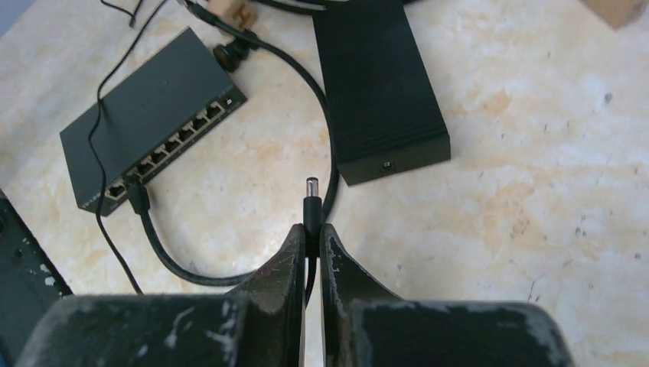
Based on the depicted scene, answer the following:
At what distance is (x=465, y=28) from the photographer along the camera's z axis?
0.24 m

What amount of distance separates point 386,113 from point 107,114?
0.25 m

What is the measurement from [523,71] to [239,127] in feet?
0.68

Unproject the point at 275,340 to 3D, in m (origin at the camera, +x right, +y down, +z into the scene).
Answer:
(-0.007, 0.023, 0.048)

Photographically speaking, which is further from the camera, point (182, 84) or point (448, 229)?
point (182, 84)

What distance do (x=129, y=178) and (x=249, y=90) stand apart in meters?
0.12

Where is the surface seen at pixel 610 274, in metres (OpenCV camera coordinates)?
(0.137, 0.043, 0.157)

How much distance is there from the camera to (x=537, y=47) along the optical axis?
0.21 meters

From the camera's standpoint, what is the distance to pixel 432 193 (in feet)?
0.65

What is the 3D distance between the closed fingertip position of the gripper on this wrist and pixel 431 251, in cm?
7.7

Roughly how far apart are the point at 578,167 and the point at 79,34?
21.87 inches

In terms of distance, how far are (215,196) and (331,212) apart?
9.5 centimetres

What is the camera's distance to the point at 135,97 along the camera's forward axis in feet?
0.95

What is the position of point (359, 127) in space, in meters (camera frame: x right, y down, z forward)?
(0.021, -0.036, 0.203)

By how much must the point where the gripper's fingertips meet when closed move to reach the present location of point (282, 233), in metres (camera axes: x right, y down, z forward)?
(-0.025, 0.011, 0.073)

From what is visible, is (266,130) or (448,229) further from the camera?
(266,130)

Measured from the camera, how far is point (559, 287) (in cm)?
16.1

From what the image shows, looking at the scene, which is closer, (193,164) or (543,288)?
(543,288)

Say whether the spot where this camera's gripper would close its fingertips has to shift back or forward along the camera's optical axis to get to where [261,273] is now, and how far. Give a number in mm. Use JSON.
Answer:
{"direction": "back", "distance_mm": 58}

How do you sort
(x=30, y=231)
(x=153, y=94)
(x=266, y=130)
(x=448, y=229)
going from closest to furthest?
1. (x=448, y=229)
2. (x=266, y=130)
3. (x=153, y=94)
4. (x=30, y=231)

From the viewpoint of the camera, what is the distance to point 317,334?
0.19 metres

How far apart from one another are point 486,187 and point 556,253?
0.157ft

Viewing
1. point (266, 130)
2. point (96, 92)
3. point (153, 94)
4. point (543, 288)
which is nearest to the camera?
point (543, 288)

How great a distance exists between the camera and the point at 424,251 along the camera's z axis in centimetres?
18.9

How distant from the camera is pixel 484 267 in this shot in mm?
175

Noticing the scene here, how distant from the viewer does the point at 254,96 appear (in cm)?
28.0

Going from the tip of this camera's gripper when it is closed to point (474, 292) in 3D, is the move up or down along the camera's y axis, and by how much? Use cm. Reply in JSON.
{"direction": "down", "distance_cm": 3.5}
